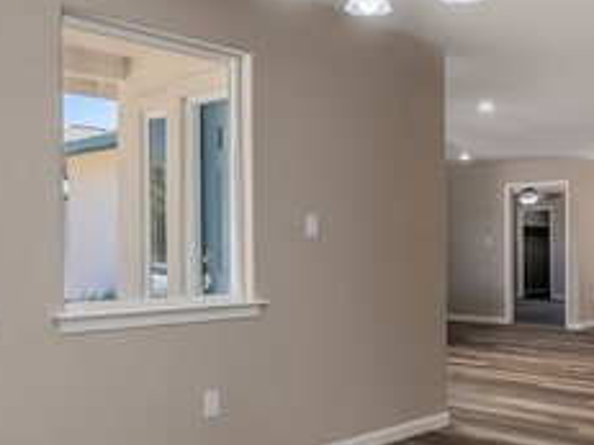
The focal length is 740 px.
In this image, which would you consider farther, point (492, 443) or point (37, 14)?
point (492, 443)

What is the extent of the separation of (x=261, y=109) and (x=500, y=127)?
4315mm

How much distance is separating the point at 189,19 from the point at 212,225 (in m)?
0.94

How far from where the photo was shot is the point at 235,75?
3.64 m

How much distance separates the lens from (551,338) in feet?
27.4

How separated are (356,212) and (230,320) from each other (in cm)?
97

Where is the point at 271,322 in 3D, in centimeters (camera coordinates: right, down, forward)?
(-10, 49, 364)

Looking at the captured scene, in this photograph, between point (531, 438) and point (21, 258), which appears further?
point (531, 438)

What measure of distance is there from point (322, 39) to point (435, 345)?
1.94 m

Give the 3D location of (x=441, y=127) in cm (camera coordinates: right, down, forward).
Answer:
(91, -58, 454)

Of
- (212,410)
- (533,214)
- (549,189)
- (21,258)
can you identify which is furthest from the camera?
(533,214)

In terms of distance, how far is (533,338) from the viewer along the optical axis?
8.38 m

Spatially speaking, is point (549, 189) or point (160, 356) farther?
point (549, 189)

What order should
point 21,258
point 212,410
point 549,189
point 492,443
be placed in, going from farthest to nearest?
point 549,189 → point 492,443 → point 212,410 → point 21,258

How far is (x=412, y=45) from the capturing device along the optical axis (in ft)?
14.2

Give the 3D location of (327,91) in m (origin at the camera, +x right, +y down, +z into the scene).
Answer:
(0.19, -0.68, 3.92)

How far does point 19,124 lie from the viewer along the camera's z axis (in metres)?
2.91

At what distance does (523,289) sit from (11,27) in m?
9.80

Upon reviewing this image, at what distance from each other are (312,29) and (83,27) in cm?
117

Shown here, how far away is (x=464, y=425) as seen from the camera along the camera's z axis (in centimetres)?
451

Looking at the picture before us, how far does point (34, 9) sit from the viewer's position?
296cm

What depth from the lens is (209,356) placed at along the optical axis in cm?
342

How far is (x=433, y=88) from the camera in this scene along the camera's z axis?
450 centimetres
